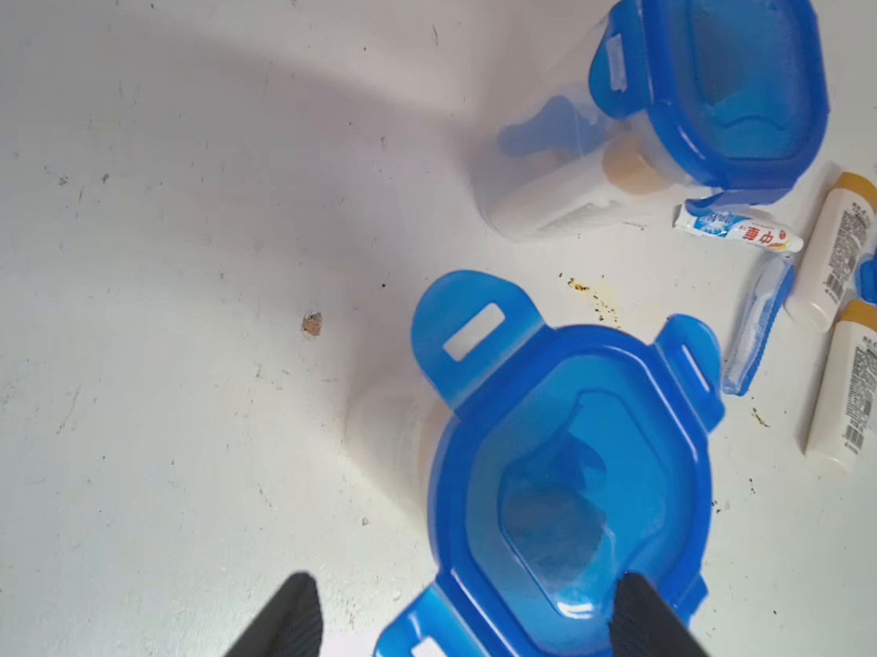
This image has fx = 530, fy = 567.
In which lateral direction, left or right, does the white-blue toothpaste tube at (750, 229) sit relative to the gripper?
right
In which lateral direction, left or right, does the lid at (708, 55) sit relative to the gripper?
right
In which lateral direction, left or right, does the white bottle at (839, 239) sit relative to the gripper?
right
the depth at the lid at (708, 55)? Measure in millimetres. No need to be exact. Just the number.
173
In the image, to point at the lid at (708, 55), up or down for the end effector?
up
Is the white-blue toothpaste tube at (750, 229) still farther away than 100mm along the line the tool tip is pointing? (Y/N)
Y
